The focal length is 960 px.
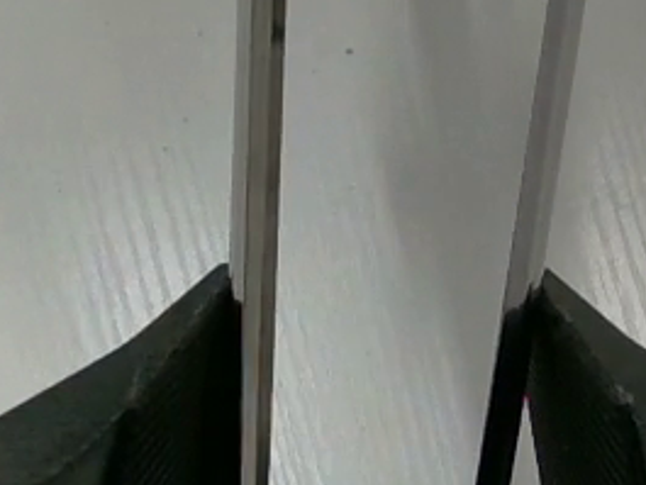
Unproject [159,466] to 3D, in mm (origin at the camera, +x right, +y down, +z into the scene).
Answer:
(-16, 22, 97)

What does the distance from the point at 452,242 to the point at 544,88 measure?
3.8cm

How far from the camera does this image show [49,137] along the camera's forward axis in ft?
0.700

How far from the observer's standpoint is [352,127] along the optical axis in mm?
202

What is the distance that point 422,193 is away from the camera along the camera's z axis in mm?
202

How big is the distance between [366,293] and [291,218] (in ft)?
0.095

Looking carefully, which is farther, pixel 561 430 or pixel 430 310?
pixel 430 310

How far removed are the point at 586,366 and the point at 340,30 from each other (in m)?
0.116

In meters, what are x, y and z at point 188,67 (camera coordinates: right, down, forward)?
(-0.029, -0.038, 0.206)

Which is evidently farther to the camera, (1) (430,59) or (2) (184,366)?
(1) (430,59)

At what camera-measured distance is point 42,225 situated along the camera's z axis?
0.712 ft

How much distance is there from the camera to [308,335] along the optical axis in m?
0.211

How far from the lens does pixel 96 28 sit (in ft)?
0.682

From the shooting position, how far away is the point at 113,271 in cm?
21.6

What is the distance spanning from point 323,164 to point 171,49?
0.041 meters

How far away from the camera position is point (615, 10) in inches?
7.45

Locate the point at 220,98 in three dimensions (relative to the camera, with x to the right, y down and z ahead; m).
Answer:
(-0.022, -0.031, 0.204)

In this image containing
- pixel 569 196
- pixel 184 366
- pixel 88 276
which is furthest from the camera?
pixel 88 276

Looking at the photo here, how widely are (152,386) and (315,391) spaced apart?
0.379 feet

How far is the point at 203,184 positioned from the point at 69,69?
0.039 meters

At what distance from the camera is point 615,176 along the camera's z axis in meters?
0.195

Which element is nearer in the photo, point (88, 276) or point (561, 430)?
point (561, 430)

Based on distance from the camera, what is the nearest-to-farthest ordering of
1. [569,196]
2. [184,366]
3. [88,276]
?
[184,366]
[569,196]
[88,276]
